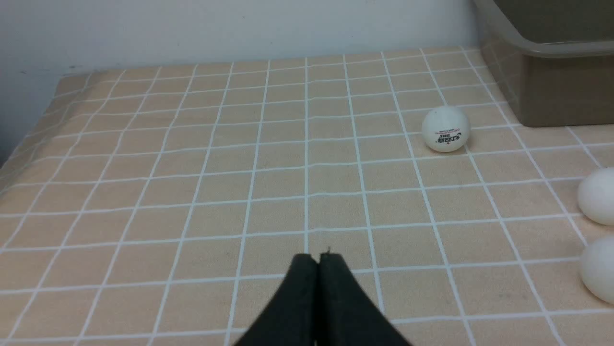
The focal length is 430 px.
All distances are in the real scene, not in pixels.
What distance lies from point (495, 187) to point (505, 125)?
0.091 metres

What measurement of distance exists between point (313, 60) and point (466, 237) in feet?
1.067

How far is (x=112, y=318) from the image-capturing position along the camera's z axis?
0.927ft

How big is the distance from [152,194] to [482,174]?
278mm

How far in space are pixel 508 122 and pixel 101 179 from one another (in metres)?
0.380

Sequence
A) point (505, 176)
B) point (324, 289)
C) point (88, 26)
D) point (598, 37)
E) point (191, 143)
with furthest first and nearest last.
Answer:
point (88, 26) > point (598, 37) > point (191, 143) > point (505, 176) > point (324, 289)

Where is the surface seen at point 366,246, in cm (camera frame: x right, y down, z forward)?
(4.1, 4.9, 31.0)

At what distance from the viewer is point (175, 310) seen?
0.929 feet

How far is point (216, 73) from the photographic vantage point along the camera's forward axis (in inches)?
21.44

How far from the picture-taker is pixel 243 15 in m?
0.535

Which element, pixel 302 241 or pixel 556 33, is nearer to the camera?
pixel 302 241

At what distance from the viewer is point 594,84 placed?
352 mm

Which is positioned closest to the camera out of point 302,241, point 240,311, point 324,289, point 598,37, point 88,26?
point 324,289

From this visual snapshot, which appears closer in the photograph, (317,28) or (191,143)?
(191,143)

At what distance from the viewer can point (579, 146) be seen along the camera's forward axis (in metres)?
0.373

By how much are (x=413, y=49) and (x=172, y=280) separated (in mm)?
406

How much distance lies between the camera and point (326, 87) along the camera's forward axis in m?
0.492

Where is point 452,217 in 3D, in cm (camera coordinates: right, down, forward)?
(10.7, 2.9, 32.4)

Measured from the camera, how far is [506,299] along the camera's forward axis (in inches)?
10.57

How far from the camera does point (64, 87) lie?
550 millimetres

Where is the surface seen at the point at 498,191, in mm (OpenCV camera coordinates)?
(148, 10, 340)

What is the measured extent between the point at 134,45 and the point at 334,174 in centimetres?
35.2

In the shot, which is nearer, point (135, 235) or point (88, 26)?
point (135, 235)
